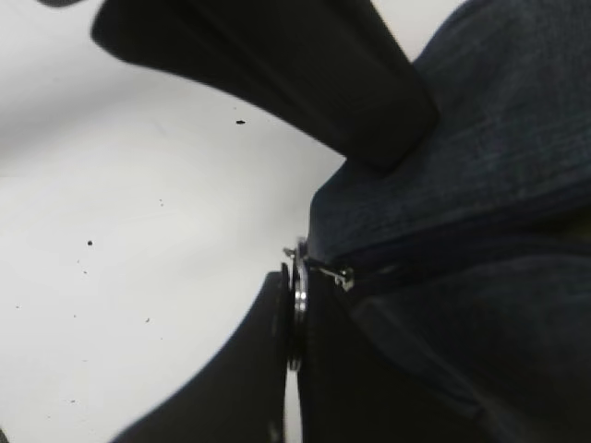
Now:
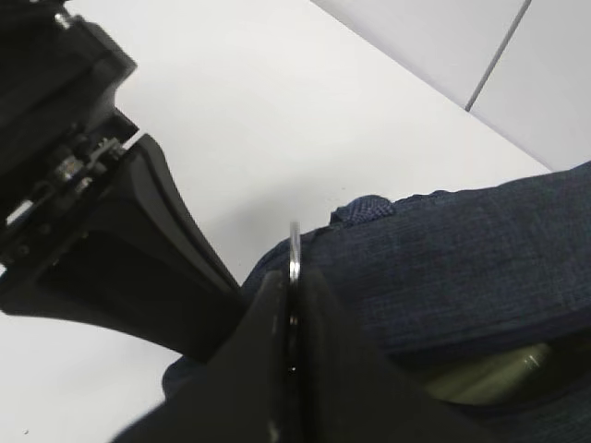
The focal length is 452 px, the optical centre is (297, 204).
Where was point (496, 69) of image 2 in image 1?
out of view
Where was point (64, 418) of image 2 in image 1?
[186, 305]
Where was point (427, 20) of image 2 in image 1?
out of view
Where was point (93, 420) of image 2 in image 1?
[216, 307]
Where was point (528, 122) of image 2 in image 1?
out of view
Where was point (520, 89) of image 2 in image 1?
out of view
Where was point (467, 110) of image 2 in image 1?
out of view
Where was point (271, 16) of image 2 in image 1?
out of view
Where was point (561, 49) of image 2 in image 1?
out of view
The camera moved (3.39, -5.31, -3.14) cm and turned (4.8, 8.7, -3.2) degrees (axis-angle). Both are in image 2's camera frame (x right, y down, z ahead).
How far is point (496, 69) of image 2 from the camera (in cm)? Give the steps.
Same point in image 1: out of view, so can't triangulate
Depth by eye ≈ 49.2 cm
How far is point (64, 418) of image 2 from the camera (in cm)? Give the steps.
Same point in image 1: (186, 305)
Lens distortion: small
Without the rotation = (186, 305) rotated by (-4.8, -8.7, 3.2) degrees = (99, 343)
Parallax in y = 343 − 418 = -75 px
Pixels from centre = 343 − 204 = 139 px
Depth = (focal length × move down − pixels from centre × move ahead) / parallax = (452 × (-5.31) − 139 × (-3.14)) / (-75) = (-2400.12 − (-436.46)) / (-75) = -1963.66 / (-75) = 26.2 cm
